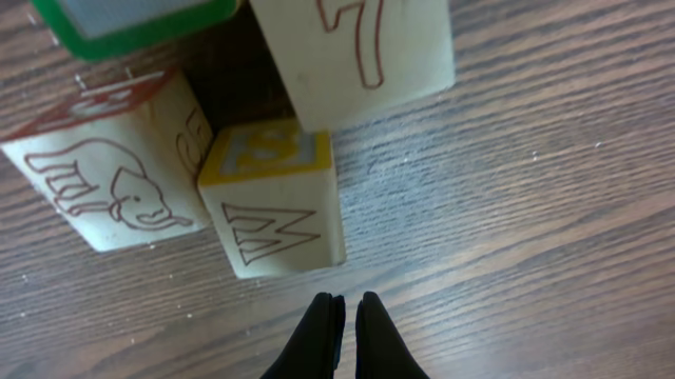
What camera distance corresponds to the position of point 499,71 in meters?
0.09

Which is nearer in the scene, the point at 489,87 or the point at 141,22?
the point at 141,22

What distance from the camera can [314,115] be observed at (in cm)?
6.5

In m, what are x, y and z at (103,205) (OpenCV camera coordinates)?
(-0.050, 0.003, 0.073)

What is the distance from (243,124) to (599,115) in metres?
0.11

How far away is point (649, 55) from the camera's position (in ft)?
0.31

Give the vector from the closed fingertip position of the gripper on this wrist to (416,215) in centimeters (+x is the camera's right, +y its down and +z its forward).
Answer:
(2.8, -2.5, 2.6)

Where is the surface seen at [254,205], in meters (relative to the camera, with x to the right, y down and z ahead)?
(-0.019, 0.003, 0.077)

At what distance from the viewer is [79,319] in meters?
0.14

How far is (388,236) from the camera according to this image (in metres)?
0.13

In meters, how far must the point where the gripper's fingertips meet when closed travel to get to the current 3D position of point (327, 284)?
0.04

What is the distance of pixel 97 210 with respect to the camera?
0.241ft

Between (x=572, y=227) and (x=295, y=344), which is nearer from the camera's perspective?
(x=295, y=344)

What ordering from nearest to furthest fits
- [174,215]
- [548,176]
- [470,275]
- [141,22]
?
[141,22], [174,215], [548,176], [470,275]

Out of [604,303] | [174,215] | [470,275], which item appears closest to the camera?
[174,215]

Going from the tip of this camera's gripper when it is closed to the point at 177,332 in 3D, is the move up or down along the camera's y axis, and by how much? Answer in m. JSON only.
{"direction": "down", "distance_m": 0.029}

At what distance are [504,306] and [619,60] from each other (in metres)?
0.11

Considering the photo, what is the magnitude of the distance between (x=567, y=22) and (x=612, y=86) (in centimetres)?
2.7

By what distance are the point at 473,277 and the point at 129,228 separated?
0.13m

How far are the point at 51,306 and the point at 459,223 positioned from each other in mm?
163

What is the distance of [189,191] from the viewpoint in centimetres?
7.5

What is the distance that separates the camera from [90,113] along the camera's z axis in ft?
0.22

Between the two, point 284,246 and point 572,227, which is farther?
point 572,227

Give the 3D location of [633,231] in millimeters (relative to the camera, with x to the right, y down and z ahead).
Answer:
(117, 16, 135)

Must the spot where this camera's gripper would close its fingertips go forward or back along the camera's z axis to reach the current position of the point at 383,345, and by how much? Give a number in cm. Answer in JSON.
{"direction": "back", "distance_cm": 3.1}

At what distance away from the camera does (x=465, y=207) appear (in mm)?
121
